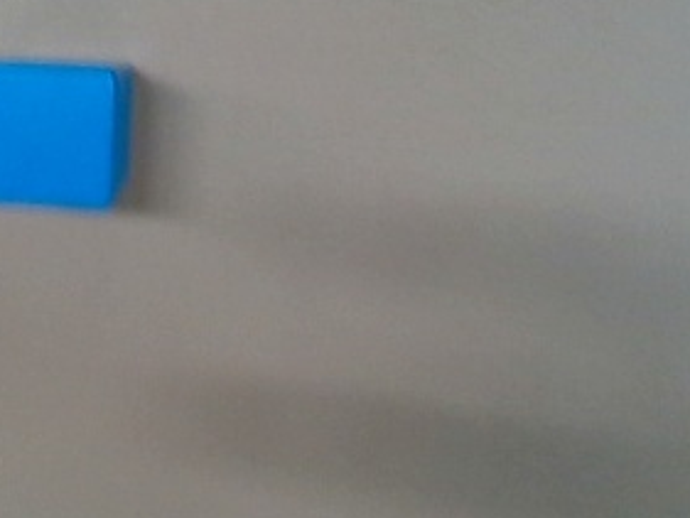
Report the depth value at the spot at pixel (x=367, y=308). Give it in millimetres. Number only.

386

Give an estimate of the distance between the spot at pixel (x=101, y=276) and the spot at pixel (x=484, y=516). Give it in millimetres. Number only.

187

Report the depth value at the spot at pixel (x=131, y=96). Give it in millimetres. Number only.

355

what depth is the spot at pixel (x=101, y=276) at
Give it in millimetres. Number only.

373

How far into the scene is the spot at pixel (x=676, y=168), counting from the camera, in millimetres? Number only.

384

